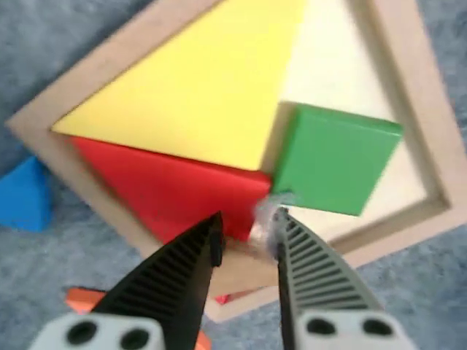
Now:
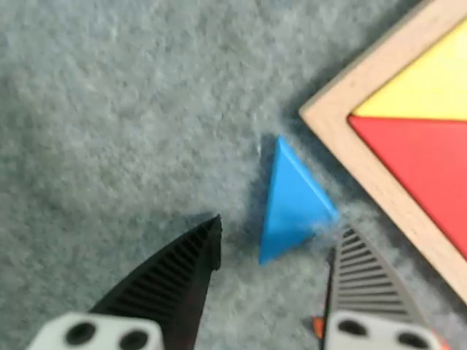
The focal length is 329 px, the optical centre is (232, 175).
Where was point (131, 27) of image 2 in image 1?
out of view
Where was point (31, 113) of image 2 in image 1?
out of view
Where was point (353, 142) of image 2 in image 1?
[58, 153]
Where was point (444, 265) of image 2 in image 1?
hidden
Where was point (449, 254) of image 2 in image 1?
hidden
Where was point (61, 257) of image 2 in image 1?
out of view
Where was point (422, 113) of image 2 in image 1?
[110, 139]
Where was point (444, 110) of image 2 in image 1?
[129, 139]
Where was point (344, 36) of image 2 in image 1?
[50, 55]
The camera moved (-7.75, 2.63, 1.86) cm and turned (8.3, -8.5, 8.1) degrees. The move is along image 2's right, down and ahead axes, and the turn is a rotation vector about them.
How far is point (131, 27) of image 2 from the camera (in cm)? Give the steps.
Match in image 1: out of view, so can't triangulate
Depth by eye ≈ 10.2 cm
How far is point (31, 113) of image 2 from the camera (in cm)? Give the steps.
Match in image 1: out of view, so can't triangulate
Depth by eye ≈ 11.7 cm
